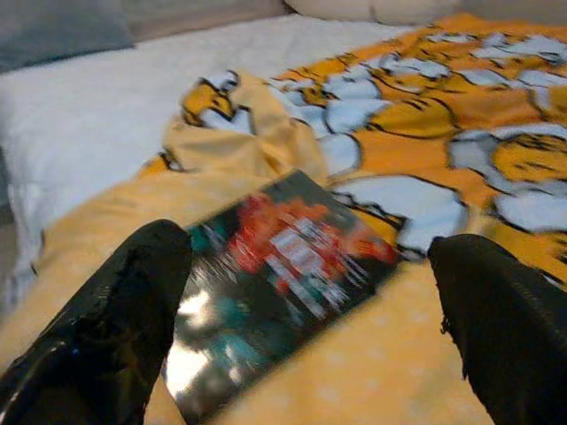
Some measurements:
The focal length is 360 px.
What's the z-distance of the point at 469,115 from the camera, in meters? Leave out the unit.
0.485
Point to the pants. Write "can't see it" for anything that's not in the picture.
can't see it
At which pixel can you see a glossy flat book, and how far away, in meters? Write "can't see it" for anything that's not in the picture.
275,266, 0.284 m
